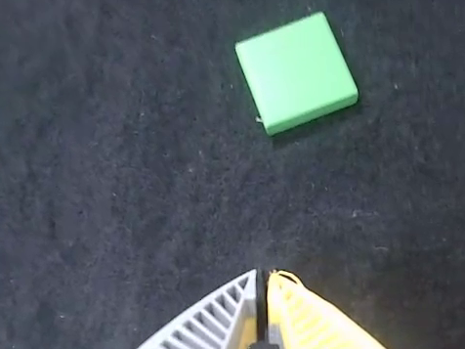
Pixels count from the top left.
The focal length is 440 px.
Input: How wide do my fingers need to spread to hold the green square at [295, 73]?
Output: Around 1.4 inches.
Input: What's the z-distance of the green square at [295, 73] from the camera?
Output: Around 6.2 inches.
